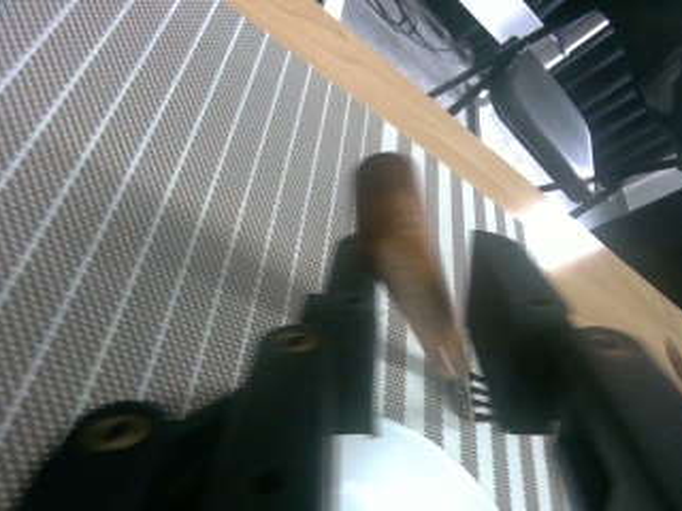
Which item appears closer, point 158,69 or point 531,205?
point 158,69

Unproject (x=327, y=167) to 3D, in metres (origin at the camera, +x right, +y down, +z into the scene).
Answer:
(-0.006, -0.041, 0.215)

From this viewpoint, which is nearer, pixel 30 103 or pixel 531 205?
pixel 30 103

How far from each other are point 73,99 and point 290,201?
0.080 m

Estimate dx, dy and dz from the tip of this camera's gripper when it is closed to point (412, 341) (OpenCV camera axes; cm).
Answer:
(1.2, 3.2, 9.2)

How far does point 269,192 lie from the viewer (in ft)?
0.612

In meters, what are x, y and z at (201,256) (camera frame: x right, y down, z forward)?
(-0.046, 0.000, 0.156)

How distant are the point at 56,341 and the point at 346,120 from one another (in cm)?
16.7

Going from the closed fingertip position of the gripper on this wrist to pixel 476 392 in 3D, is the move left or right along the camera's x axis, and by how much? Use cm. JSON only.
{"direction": "right", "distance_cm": 4.5}

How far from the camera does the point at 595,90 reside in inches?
66.36

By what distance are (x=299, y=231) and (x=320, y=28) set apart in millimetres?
139

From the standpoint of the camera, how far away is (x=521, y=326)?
0.243 feet

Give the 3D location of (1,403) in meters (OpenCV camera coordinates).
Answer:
(-0.077, 0.034, 0.111)

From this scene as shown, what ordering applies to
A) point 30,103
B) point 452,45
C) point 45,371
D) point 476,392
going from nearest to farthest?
point 45,371 < point 30,103 < point 476,392 < point 452,45

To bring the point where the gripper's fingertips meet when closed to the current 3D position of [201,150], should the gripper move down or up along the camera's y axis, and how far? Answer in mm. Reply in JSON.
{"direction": "up", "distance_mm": 45}

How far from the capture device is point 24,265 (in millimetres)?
125

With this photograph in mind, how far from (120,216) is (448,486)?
142 millimetres

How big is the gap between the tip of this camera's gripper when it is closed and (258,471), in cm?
6.9

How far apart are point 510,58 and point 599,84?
0.935m

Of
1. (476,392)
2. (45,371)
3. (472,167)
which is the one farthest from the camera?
(472,167)

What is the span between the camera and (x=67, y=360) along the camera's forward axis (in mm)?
122

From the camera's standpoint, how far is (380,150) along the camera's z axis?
0.248 metres

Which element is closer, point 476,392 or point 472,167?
point 476,392

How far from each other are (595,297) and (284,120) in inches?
11.60

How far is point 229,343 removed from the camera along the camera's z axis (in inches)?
5.91

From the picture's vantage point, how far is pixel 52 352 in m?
0.120

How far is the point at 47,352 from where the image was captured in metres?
0.120
